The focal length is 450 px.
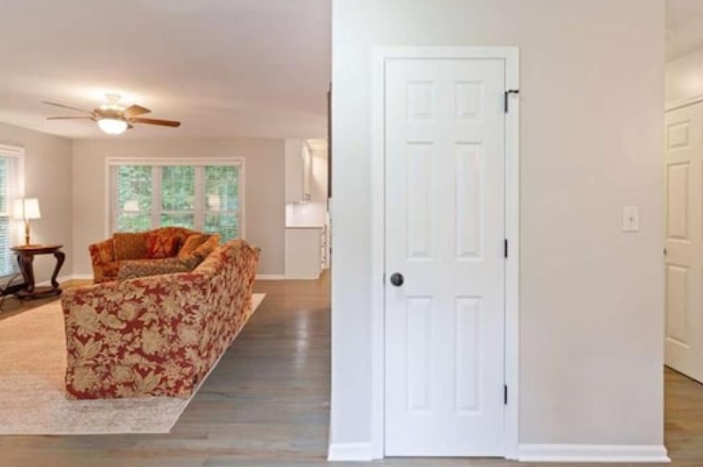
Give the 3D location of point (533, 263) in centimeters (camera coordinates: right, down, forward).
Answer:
(95, 15, 237)

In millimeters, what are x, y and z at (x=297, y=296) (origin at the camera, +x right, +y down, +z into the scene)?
(-763, 877, 6357)

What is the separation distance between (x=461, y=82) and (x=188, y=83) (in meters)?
2.91

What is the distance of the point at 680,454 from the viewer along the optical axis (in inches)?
96.2

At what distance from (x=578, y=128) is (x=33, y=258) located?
704cm

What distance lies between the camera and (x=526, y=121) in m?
2.32

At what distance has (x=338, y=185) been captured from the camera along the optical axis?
2.32m

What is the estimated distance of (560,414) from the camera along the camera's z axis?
2.41 m

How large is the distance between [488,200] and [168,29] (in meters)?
2.32

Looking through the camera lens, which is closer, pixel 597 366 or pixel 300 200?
pixel 597 366

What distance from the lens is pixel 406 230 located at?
7.70ft

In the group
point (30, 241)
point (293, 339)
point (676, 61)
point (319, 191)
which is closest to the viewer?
point (676, 61)

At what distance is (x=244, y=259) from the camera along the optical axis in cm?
459

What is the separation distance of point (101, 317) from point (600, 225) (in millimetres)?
3072

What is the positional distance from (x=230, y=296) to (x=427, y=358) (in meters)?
2.24

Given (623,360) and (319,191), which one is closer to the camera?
(623,360)

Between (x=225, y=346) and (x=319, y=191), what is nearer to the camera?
(x=225, y=346)

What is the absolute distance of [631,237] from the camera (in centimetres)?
238

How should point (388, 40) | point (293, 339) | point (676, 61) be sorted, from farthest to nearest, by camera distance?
1. point (293, 339)
2. point (676, 61)
3. point (388, 40)

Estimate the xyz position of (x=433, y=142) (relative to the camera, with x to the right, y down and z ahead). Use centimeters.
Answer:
(43, -48, 231)

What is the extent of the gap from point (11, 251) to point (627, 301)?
734cm

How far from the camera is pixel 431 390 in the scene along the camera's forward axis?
2.39 meters

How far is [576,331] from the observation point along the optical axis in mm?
2398
